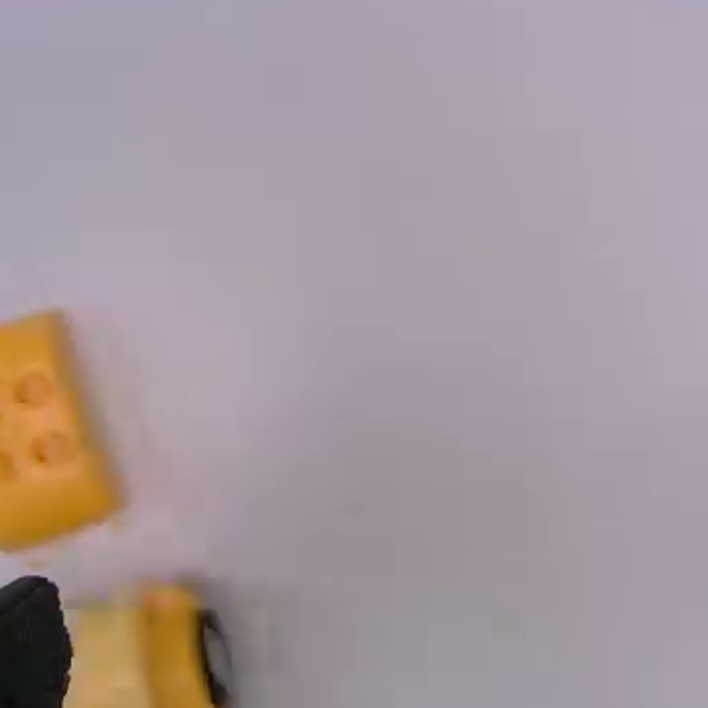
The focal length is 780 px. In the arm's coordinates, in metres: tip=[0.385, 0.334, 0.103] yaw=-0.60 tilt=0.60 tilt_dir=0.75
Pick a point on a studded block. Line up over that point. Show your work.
Studded block: at (22, 430)
Where the gripper would land: (371, 516)
Error right in the picture ~ -0.089 m
Error up in the picture ~ 0.025 m
Picture right, in the arm's axes = (cos(yaw), sin(yaw)) = (cos(-0.60), sin(-0.60)) = (0.825, -0.565)
Picture up, in the arm's axes = (-sin(yaw), cos(yaw)) = (0.565, 0.825)
Move = error right * picture right + error up * picture up = -0.089 * (0.825, -0.565) + 0.025 * (0.565, 0.825) = (-0.059, 0.071) m
Goal = tip + move = (0.385, 0.334) + (-0.059, 0.071) = (0.326, 0.405) m
Length of the move = sqrt((-0.059)**2 + 0.071**2) = 0.092 m
Already lined up (within 0.02 m)? 0.092 >= 0.02, so no
